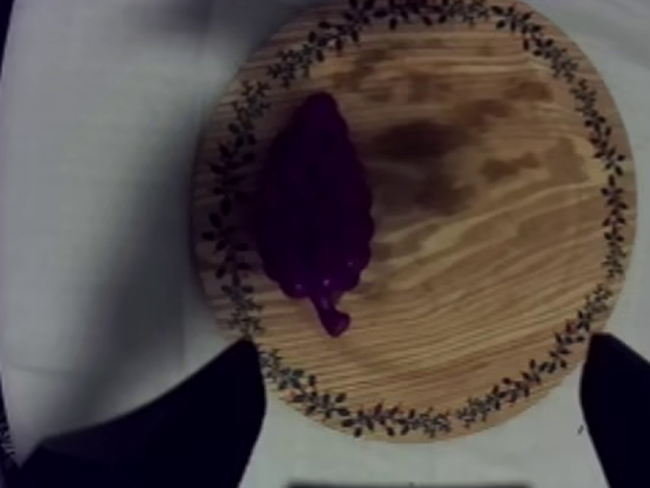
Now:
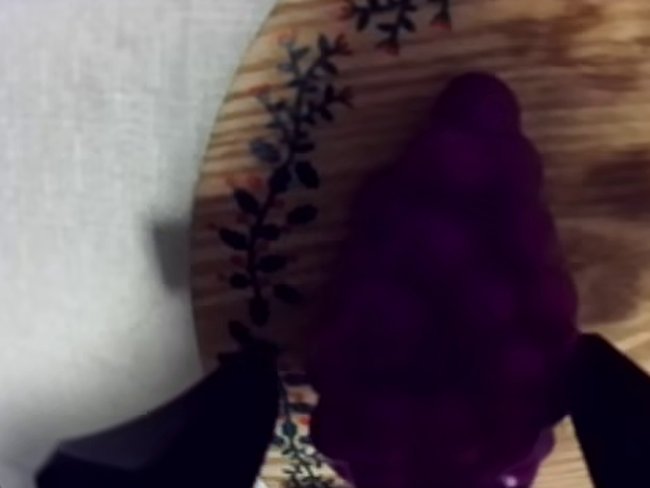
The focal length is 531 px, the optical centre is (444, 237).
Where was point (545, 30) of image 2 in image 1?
[348, 77]
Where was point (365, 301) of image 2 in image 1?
[279, 169]
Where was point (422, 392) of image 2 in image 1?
[302, 201]
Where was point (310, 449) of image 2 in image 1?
[246, 295]
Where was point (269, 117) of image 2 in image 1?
[236, 114]
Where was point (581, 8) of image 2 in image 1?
[362, 67]
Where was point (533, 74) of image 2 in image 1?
[345, 96]
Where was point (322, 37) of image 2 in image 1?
[259, 82]
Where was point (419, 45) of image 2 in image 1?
[297, 85]
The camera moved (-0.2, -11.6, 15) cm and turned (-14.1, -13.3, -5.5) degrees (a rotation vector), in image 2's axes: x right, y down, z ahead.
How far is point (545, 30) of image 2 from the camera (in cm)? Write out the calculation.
In image 1: (348, 77)
Lens distortion: too large to triangulate
Depth ≈ 12.0 cm
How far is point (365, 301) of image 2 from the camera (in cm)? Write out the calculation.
In image 1: (279, 169)
Lens distortion: too large to triangulate
Depth ≈ 10.4 cm
